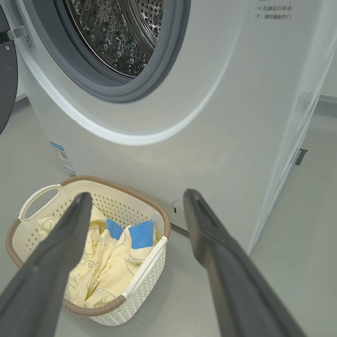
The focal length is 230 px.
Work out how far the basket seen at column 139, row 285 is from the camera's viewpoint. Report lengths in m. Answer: 0.317
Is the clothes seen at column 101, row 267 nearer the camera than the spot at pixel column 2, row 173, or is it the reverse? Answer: clothes seen at column 101, row 267
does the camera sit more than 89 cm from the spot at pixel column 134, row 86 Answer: No
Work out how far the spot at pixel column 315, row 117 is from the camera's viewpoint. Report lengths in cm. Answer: 85.1
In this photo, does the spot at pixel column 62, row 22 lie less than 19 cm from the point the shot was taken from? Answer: No
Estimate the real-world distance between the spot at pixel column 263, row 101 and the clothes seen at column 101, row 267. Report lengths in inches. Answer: 14.6
